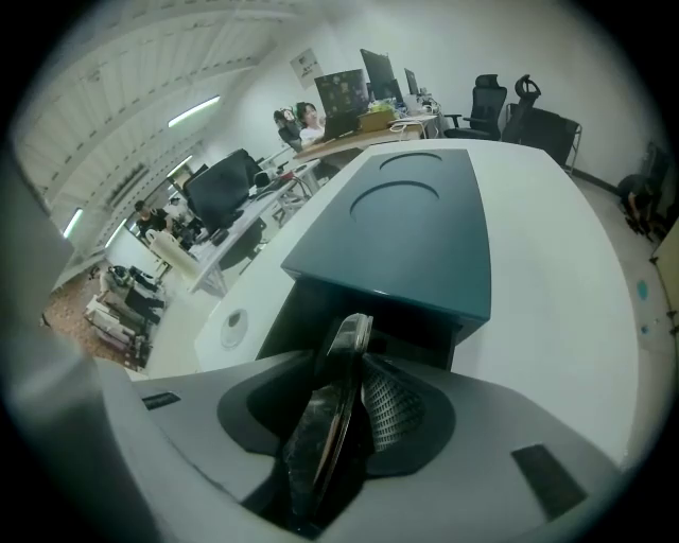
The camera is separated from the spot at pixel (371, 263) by 0.10 meters.
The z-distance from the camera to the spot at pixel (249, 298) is 0.26 meters.
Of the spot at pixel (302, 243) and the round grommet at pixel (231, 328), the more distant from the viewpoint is the round grommet at pixel (231, 328).
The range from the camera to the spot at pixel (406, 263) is 0.10 meters.
